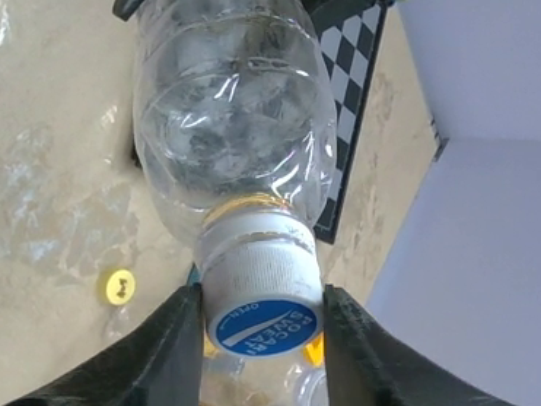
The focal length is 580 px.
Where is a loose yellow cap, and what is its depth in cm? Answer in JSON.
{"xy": [121, 288], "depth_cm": 46.2}
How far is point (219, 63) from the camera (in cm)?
16.6
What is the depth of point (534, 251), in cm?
81.0
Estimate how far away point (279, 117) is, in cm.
15.9
